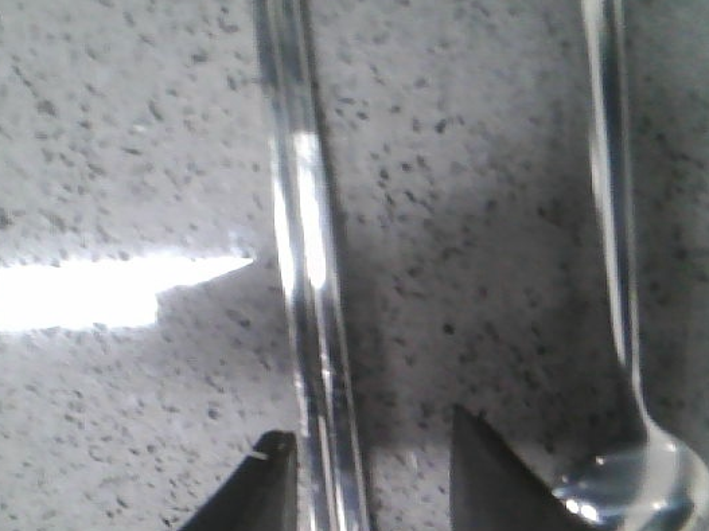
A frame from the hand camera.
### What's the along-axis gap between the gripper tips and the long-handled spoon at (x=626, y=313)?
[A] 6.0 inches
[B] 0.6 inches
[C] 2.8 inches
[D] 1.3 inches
D

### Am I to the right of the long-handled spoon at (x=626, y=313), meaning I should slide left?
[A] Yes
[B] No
B

